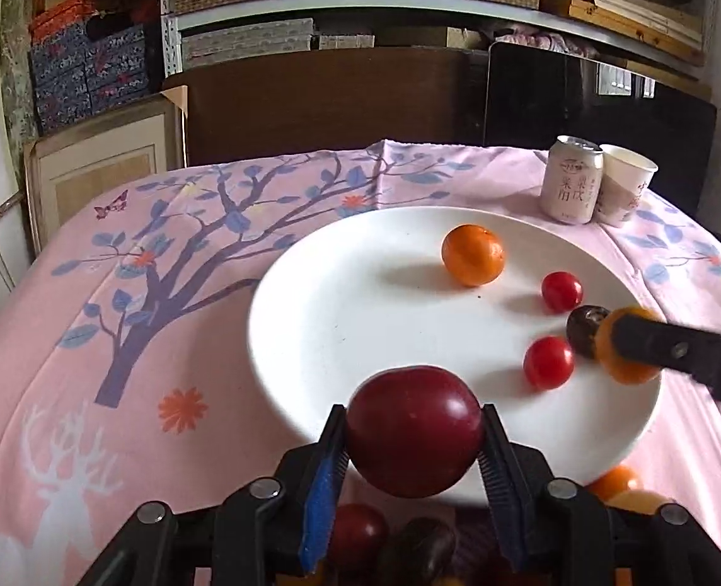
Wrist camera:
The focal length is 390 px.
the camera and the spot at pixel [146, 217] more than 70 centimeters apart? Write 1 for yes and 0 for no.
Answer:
0
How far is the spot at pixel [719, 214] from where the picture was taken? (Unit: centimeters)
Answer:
Maybe 101 centimeters.
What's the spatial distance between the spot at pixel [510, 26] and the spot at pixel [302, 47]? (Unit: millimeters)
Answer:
Close to 655 millimeters.
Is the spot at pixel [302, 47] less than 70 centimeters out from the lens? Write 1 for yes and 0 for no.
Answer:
0
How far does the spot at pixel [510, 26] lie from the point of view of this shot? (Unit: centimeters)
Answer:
96 centimeters or so.
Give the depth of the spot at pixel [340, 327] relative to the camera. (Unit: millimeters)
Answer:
Maybe 251 millimeters.
